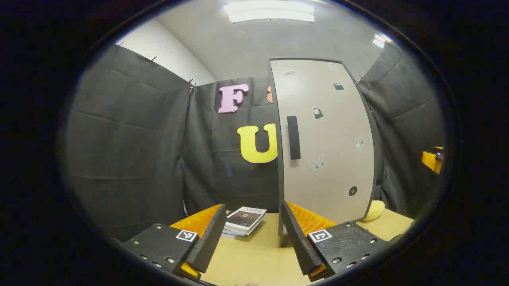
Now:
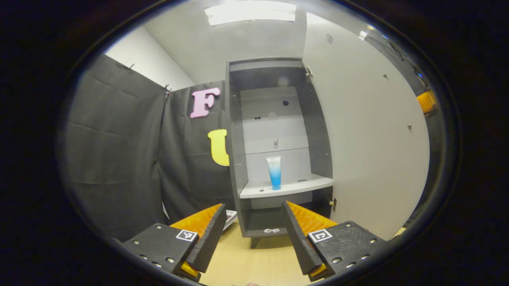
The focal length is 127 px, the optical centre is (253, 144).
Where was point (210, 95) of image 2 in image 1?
[239, 91]
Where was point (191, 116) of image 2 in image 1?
[219, 111]
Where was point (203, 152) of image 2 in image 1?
[231, 148]
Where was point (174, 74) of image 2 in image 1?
[195, 70]
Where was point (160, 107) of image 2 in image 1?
[184, 101]
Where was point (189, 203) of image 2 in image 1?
[212, 201]
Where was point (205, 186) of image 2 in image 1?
[232, 184]
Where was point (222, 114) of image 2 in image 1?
[252, 110]
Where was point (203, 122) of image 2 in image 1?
[232, 118]
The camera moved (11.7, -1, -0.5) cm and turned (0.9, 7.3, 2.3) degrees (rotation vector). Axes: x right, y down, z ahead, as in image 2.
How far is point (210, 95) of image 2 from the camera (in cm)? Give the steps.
Match in image 1: (239, 91)
Lens distortion: too large to triangulate
Depth ≈ 110.6 cm
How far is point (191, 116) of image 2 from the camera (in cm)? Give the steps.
Match in image 1: (219, 111)
Lens distortion: too large to triangulate
Depth ≈ 106.4 cm
